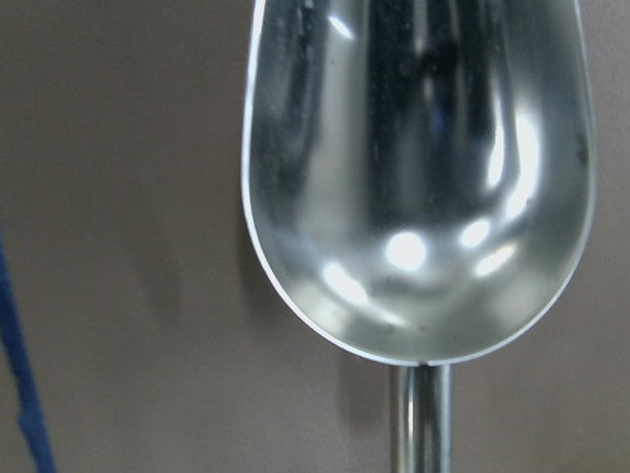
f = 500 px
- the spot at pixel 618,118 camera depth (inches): 7
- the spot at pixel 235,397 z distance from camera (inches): 8
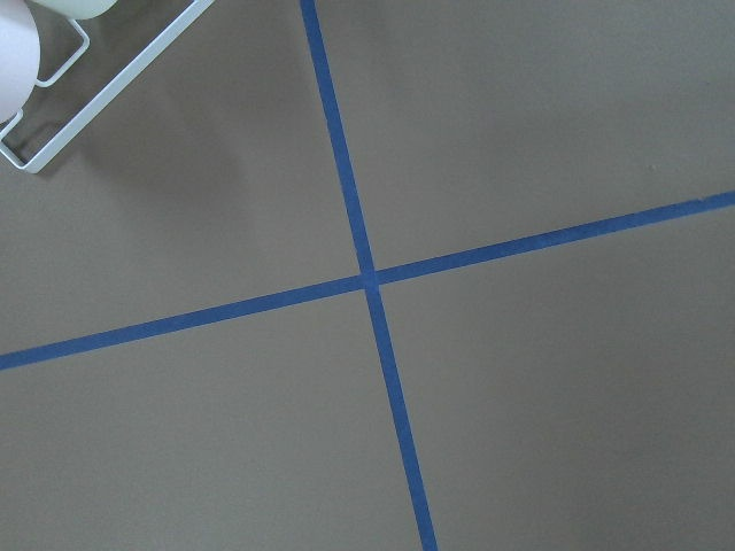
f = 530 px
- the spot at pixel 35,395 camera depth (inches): 14
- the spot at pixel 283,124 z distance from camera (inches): 14
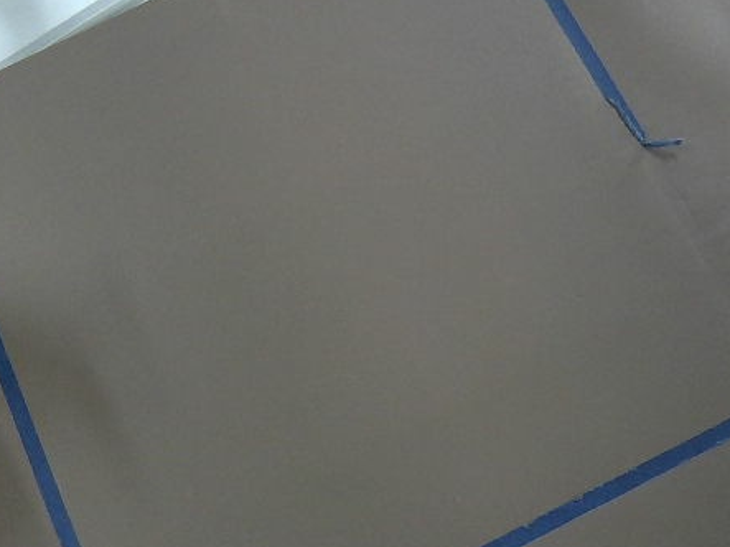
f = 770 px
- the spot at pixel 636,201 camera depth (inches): 18
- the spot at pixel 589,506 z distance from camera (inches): 16
